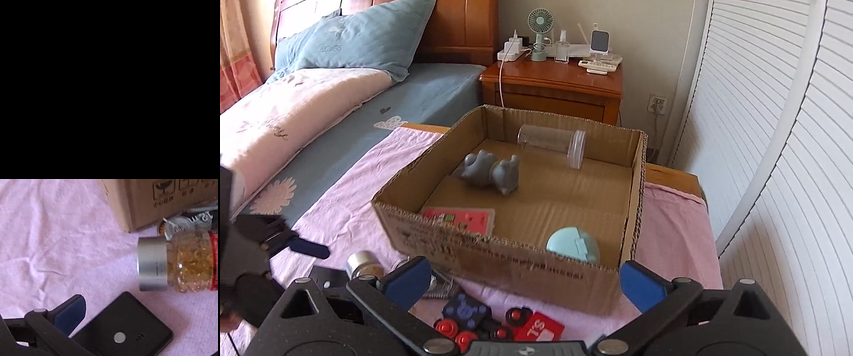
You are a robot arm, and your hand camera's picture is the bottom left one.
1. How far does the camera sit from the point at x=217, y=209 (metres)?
From the viewpoint of this photo, the point at x=217, y=209 is 0.183 m away.
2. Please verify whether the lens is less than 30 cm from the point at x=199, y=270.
Yes
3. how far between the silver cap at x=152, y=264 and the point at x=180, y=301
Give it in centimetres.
A string stretched from the silver cap at x=152, y=264 to the point at x=180, y=301 would measure 4.5 cm.
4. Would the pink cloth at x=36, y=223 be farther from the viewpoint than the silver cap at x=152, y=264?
Yes
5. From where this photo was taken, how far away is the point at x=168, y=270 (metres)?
Measured from the camera, the point at x=168, y=270 is 0.137 m away.
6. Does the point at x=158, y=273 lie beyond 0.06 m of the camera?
Yes
